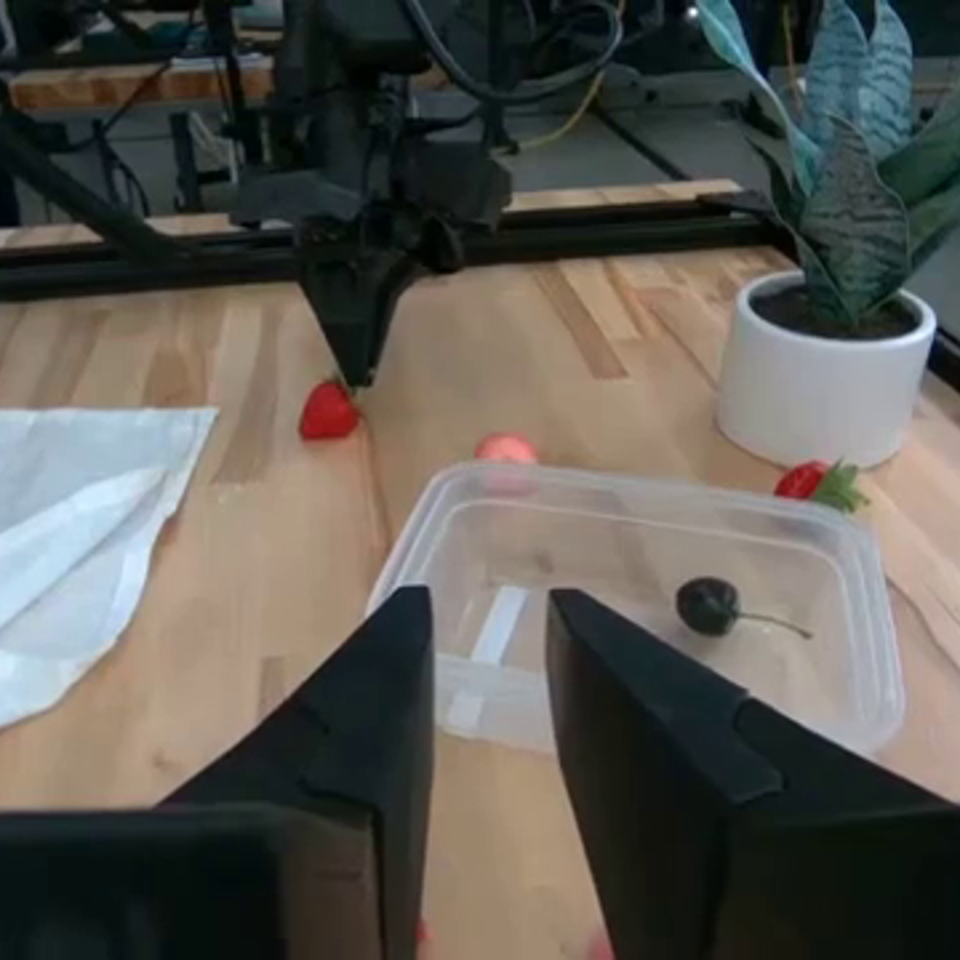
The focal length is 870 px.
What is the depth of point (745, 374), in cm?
45.9
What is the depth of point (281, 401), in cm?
53.4
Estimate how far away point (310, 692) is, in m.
0.076
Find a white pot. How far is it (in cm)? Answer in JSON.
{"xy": [814, 396], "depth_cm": 43.4}
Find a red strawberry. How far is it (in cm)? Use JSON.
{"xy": [329, 412], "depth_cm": 49.3}
